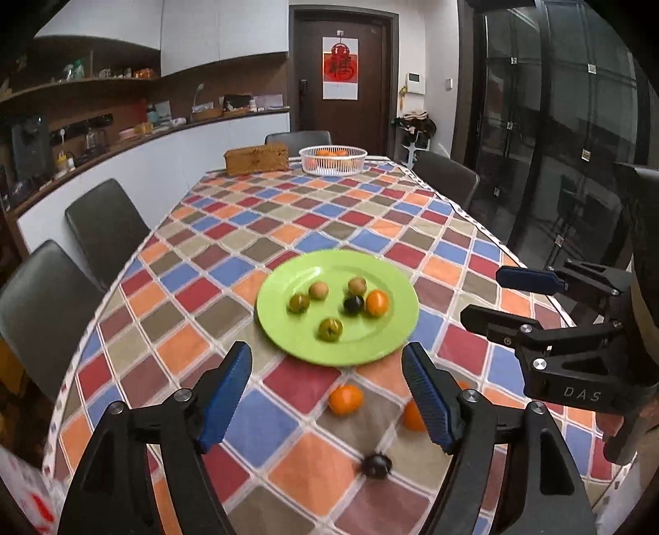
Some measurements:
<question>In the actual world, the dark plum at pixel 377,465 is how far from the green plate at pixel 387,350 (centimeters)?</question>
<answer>13.1 centimeters</answer>
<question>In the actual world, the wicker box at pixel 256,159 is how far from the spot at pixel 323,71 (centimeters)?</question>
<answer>169.9 centimeters</answer>
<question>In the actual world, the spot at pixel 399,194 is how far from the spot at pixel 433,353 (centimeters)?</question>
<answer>55.4 centimeters</answer>
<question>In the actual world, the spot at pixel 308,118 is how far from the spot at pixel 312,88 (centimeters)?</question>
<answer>31.6 centimeters</answer>
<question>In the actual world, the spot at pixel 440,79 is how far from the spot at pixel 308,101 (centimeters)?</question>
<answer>121.6 centimeters</answer>
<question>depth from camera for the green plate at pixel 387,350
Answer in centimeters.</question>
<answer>27.3 centimeters</answer>
